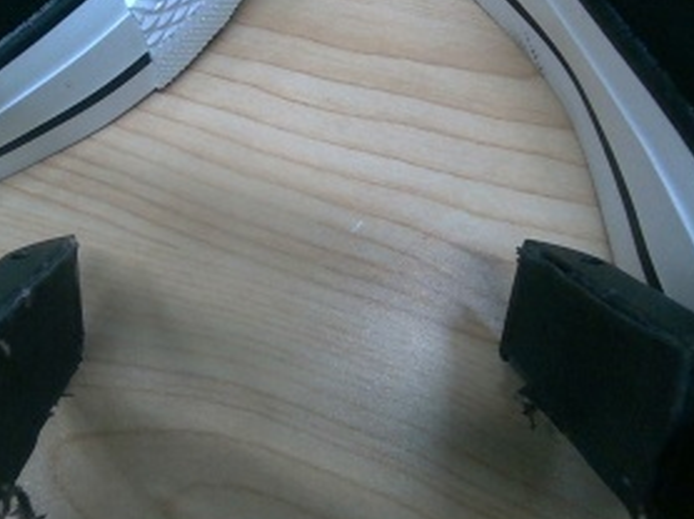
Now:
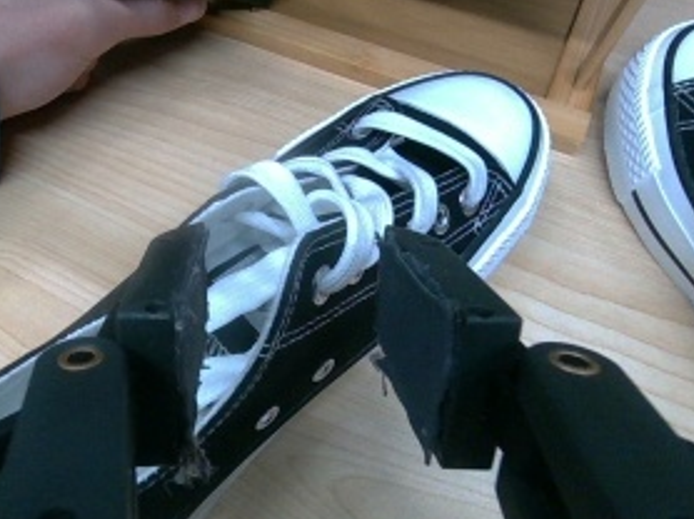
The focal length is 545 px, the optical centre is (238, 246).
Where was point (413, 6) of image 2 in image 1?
out of view
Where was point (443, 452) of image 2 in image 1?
on the gripper
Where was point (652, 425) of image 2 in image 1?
on the gripper
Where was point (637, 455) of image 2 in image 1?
on the gripper
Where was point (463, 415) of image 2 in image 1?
on the gripper
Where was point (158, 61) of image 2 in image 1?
out of view
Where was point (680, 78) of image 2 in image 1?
out of view
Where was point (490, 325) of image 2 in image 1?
on the gripper
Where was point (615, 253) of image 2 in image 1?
out of view
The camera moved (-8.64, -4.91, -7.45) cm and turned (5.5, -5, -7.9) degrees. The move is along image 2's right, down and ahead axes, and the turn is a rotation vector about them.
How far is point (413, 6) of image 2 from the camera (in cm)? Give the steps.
Same point in image 1: out of view, so can't triangulate
Depth ≈ 31.4 cm
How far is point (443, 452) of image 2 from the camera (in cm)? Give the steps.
Same point in image 1: it moves with the camera, so can't triangulate
Depth ≈ 7.8 cm
